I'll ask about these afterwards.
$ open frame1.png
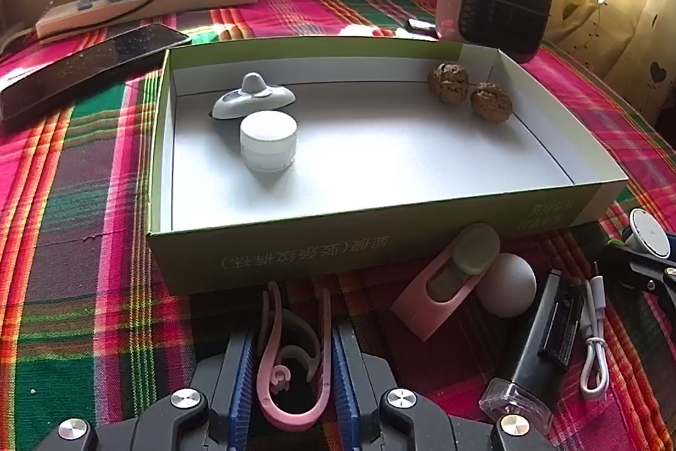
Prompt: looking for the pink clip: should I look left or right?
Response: right

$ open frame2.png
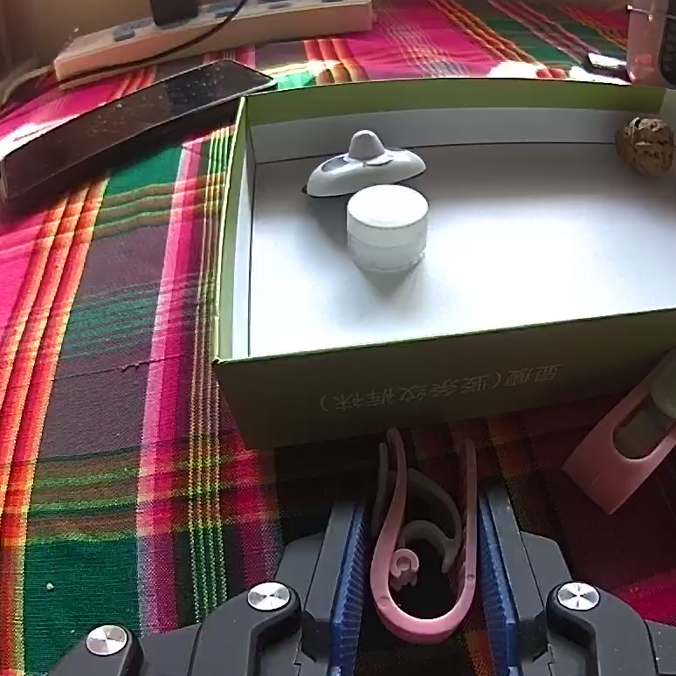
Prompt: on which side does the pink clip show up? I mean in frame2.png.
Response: right

